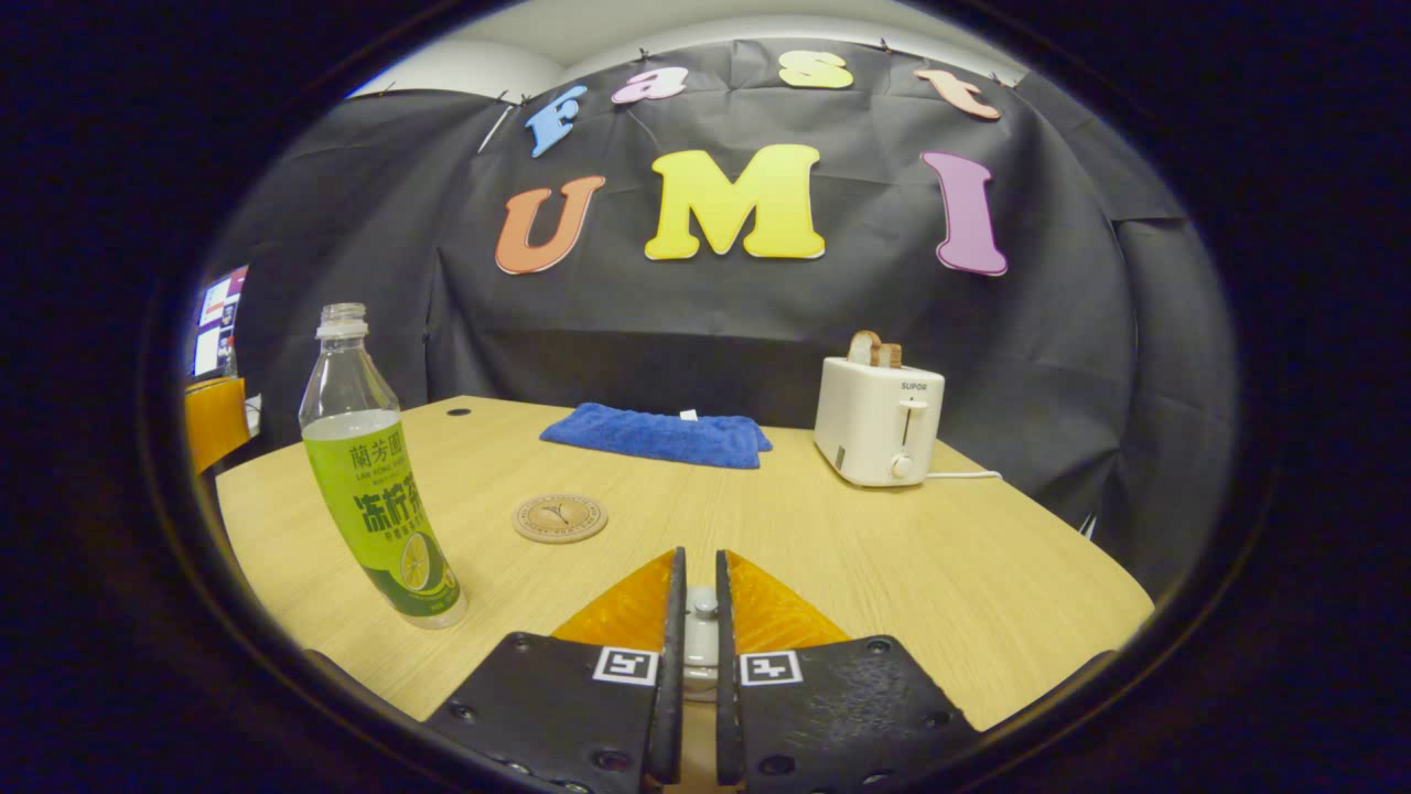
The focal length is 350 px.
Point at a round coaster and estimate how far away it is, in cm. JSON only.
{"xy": [559, 517], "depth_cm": 28.0}
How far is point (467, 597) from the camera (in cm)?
15.6
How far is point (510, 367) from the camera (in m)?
0.750
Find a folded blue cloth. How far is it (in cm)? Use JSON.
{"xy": [658, 435], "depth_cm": 52.3}
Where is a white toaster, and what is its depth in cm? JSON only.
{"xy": [879, 421], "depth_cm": 36.7}
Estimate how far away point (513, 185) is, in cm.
70.5
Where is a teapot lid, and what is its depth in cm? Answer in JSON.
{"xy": [701, 604], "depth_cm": 9.6}
